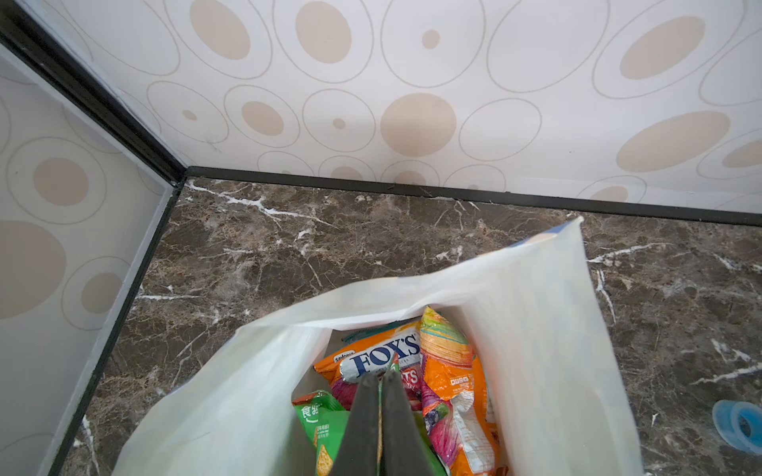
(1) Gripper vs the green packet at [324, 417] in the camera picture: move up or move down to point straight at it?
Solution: down
